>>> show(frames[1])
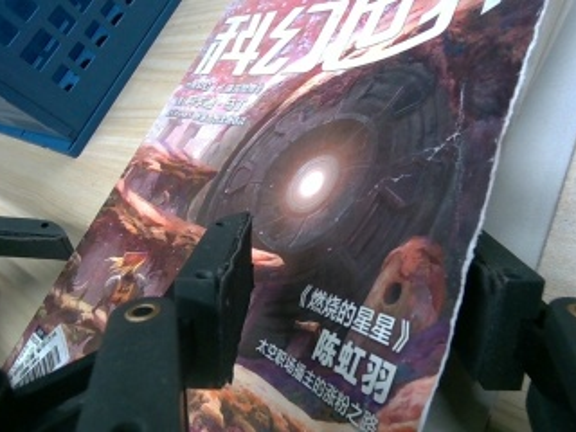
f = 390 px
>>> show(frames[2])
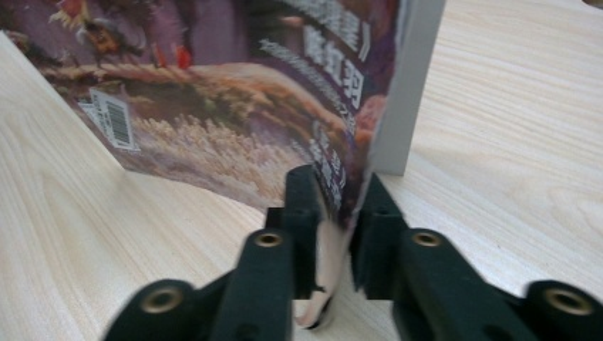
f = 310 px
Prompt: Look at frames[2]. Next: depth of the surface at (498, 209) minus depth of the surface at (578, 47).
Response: -8.4 cm

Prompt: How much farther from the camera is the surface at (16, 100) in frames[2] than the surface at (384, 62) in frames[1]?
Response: 13.1 cm

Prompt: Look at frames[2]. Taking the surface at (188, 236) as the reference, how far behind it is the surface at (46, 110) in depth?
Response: 8.7 cm

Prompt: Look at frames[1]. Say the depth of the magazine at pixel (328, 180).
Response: 12.4 cm

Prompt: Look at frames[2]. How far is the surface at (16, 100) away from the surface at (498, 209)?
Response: 38.5 cm

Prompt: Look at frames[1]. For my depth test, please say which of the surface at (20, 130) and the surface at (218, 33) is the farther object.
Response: The surface at (20, 130)

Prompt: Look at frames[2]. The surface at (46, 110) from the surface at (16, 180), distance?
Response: 8.0 cm

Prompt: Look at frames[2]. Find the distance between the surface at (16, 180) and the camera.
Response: 21.0 cm

